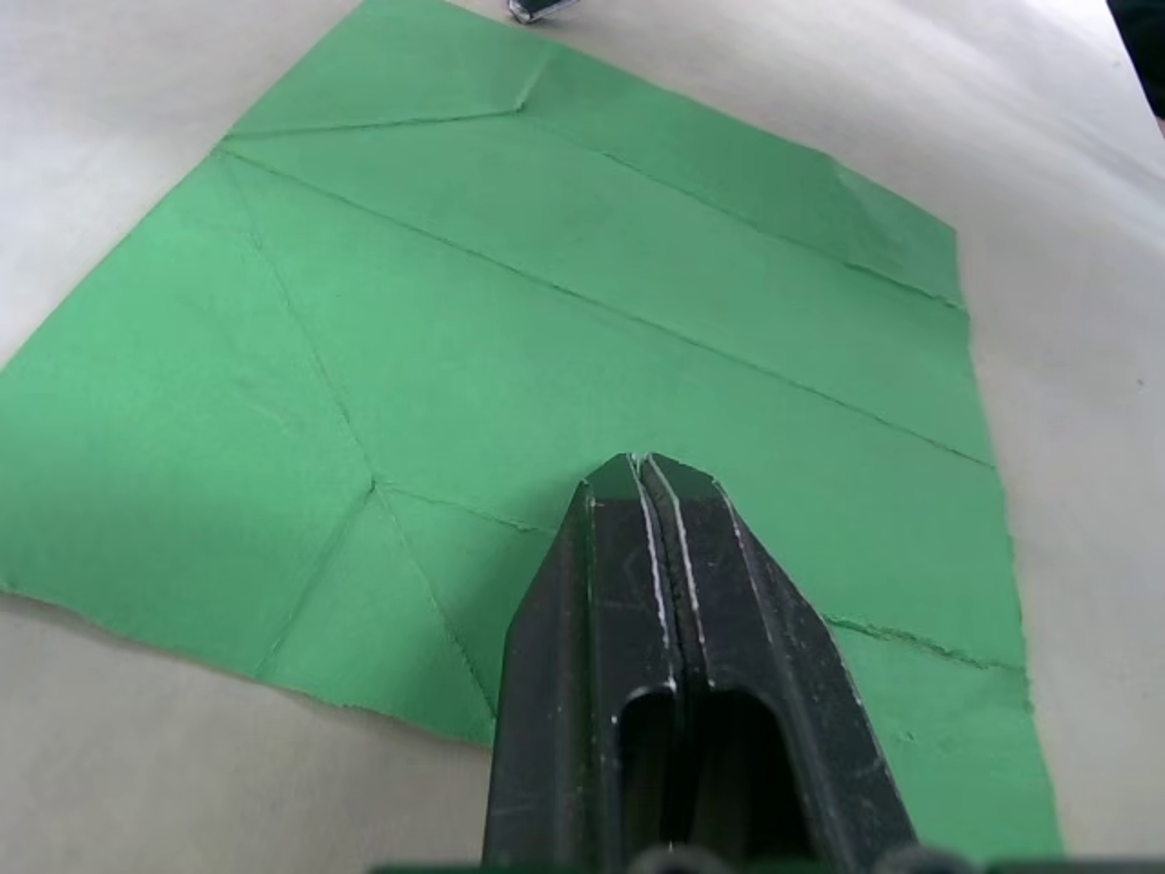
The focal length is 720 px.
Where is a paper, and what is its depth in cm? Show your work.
Pixel: (476, 264)
Endpoints: (96, 271), (1003, 526)
Apparent size = √((1003 − 96)² + (526 − 271)²) = 942 px
Actual size ≈ 14.6 cm
Distance = focal length × actual size / apparent size = 720 × 14.6 / 942 = 11.2 cm
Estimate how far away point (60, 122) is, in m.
0.11
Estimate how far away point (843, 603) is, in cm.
10.2
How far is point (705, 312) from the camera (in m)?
0.13
